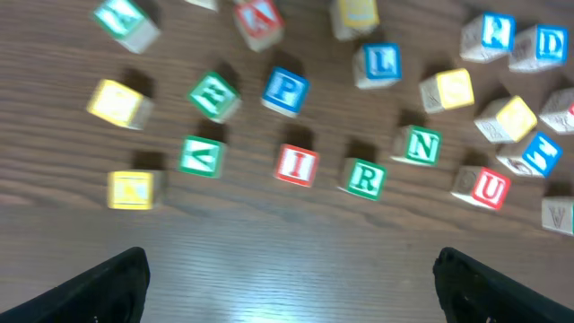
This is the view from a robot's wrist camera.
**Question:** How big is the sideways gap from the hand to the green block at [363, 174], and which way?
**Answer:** It comes to 6.4 cm to the right.

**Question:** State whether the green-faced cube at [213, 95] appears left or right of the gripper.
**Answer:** My answer: left.

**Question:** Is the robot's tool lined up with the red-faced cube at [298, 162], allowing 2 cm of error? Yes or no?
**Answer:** No.

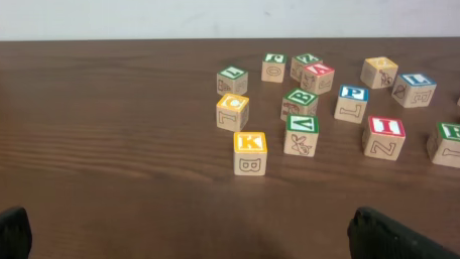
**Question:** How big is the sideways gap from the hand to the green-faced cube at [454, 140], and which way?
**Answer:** It comes to 24.3 cm to the right.

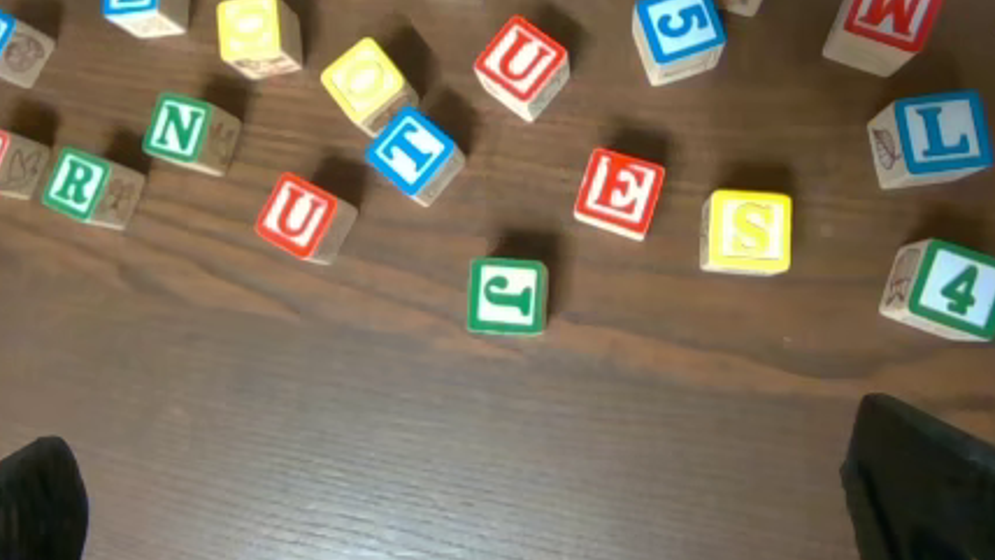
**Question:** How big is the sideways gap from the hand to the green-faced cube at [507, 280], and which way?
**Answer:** It comes to 2.6 cm to the right.

